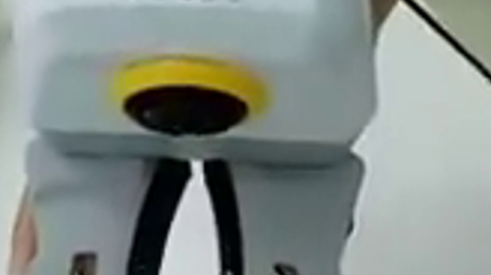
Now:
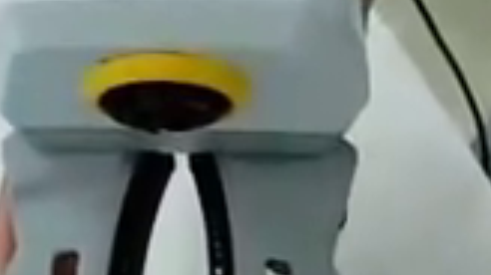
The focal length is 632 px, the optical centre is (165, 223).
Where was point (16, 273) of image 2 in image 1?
moved
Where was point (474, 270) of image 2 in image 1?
out of view
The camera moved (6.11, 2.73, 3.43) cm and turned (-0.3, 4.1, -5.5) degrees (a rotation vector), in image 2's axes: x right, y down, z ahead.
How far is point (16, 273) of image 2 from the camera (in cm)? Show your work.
Match in image 1: it moved, so can't triangulate
Depth by eye ≈ 15.0 cm
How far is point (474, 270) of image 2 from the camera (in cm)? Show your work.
Match in image 1: out of view, so can't triangulate
Depth by eye ≈ 28.2 cm
